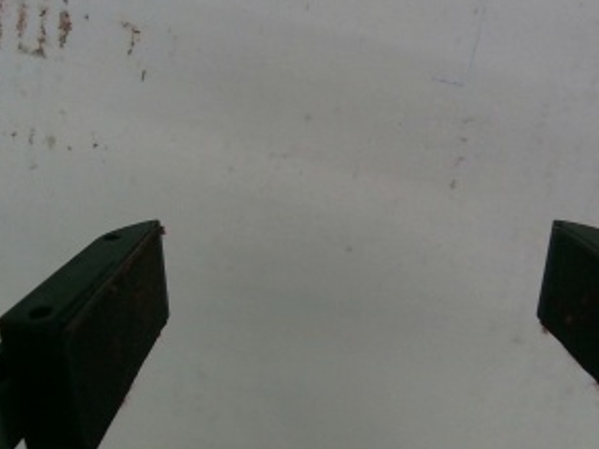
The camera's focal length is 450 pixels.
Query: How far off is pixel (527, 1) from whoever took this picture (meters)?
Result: 0.215
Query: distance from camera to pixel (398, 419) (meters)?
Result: 0.257
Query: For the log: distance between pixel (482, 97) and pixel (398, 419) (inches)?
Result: 7.2
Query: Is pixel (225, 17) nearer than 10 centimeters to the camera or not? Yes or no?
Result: No.
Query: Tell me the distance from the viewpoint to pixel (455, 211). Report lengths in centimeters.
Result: 23.5
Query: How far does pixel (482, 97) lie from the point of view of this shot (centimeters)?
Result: 22.5
